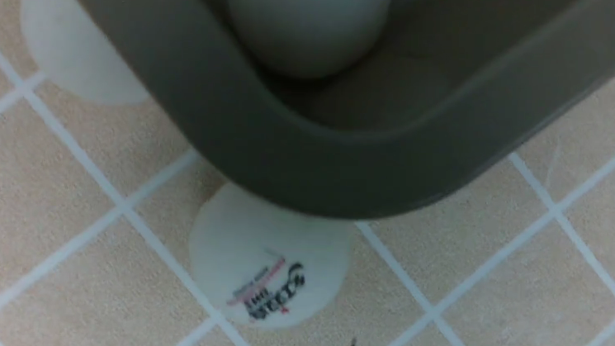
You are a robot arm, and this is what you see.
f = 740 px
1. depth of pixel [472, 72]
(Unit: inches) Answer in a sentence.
Pixel [472, 72] sits about 5.0 in away.
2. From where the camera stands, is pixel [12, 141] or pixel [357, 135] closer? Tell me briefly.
Pixel [357, 135], it seems.
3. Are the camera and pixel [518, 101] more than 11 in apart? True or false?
false
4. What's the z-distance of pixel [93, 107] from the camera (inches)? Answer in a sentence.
Pixel [93, 107] sits about 7.9 in away.
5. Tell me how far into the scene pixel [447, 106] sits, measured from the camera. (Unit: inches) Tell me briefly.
4.8 in or so.
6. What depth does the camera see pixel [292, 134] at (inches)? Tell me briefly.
4.6 in.
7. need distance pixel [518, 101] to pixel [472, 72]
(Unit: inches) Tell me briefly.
Close to 0.4 in.
